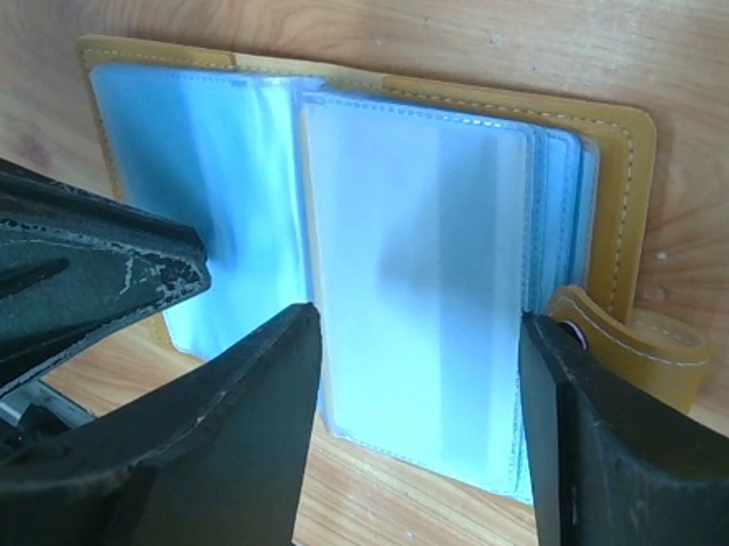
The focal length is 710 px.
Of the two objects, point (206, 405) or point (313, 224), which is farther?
point (313, 224)

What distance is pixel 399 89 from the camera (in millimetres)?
150

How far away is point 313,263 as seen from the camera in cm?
17.8

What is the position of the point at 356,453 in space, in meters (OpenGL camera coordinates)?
(-0.002, -0.053, -0.215)

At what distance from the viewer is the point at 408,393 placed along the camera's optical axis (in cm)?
17.5

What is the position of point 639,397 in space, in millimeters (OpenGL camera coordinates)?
(37, -17, -93)

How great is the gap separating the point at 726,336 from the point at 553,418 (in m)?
0.054

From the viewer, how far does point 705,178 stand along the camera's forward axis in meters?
0.121

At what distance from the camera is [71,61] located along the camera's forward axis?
0.221 metres

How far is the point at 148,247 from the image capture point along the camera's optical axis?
183mm

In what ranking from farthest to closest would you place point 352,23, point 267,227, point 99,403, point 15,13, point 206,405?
point 99,403, point 15,13, point 267,227, point 352,23, point 206,405

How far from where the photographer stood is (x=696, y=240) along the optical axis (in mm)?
126

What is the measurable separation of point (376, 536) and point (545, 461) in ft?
0.434

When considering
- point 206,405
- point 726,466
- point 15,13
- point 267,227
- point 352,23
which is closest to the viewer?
point 726,466

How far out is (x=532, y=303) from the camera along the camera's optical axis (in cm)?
14.3

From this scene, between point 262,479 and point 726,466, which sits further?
point 262,479

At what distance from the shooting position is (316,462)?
0.228 m

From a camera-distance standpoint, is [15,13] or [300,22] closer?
[300,22]

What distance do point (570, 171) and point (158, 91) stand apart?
0.109 metres

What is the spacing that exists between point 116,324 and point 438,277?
3.48 inches

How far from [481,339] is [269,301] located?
6.6cm

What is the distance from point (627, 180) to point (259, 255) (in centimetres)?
10.0

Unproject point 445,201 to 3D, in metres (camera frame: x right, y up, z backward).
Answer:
(0.017, 0.015, -0.146)
